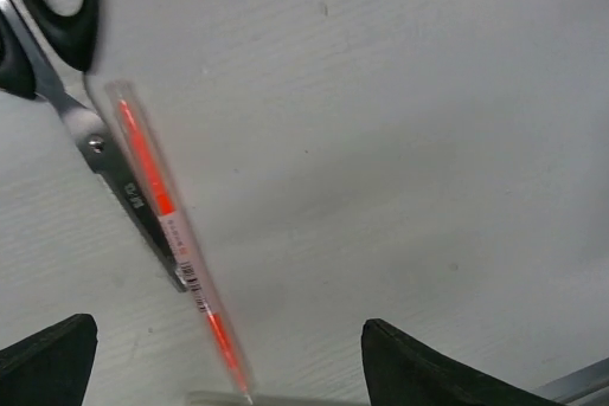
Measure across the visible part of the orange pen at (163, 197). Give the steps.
Real size ≈ 15.4 cm
Endpoints: (113, 83), (252, 399)
Size in the image = √((252 - 113)² + (399 - 83)²) = 345 px
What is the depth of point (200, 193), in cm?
19.3
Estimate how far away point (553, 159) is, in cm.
21.7
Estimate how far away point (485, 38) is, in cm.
19.3
